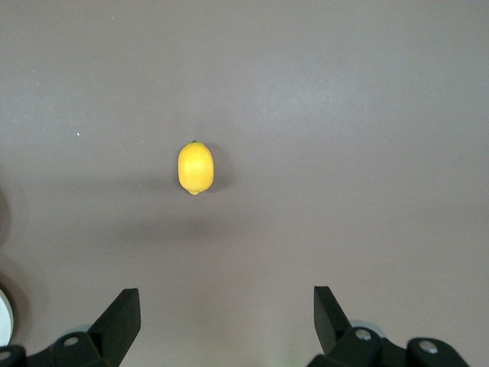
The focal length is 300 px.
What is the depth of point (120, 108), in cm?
52.7
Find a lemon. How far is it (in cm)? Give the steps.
Location: (195, 162)
Edges: (195, 141), (195, 194)
Apparent size = 194 - 141 = 53 px
True size ~ 9.0 cm
Depth = focal length * true size / apparent size = 300 * 9.0 / 53 = 50.9 cm
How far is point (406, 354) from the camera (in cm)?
9.8
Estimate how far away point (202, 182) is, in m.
0.496
